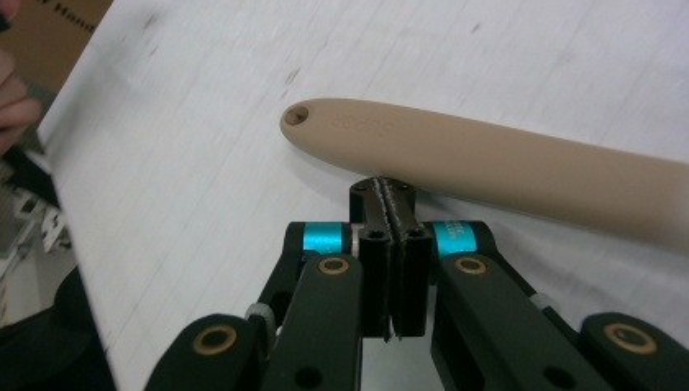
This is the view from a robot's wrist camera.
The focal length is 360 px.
Which has the larger depth value, the beige handle at column 488, row 166 or pixel column 53, row 257?
=> pixel column 53, row 257
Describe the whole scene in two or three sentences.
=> A long beige object with a rounded end and a small hole near its tip lies on a pale, lightly marked surface. A black gripper with bright blue parts reaches in from the bottom of the view. At the left edge there are part of a person's hand, some brown cardboard and some clutter beyond the surface.
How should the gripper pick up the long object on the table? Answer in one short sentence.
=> Open the jaws and close them across its narrow width, keeping a steady hold so that it doesn't twist.
distance from camera to the point at column 200, row 153? Give it in inches. Leave out the unit.
=> 7
Distance of pixel column 304, row 56 from the lens? Give it in inches. Leave out the unit.
=> 7
Pixel column 584, row 69 from pixel column 219, row 237, distance? Give it in inches. Leave out the unit.
=> 6
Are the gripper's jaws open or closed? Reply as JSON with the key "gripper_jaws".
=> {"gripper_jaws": "closed"}
